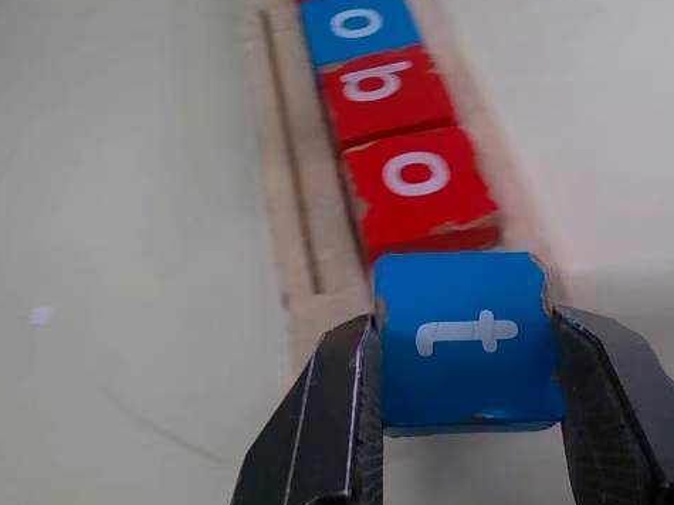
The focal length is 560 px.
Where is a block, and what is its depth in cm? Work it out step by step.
Location: (383, 94)
Edges: (328, 108), (443, 83)
Span in pixels = √((443 - 328)² + (108 - 83)²) = 118 px
Physical span ≈ 3.1 cm
Depth = focal length × physical span / span in pixels = 560 × 3.1 / 118 = 14.7 cm
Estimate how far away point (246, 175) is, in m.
0.150
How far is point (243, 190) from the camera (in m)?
0.148
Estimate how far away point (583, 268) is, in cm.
12.9
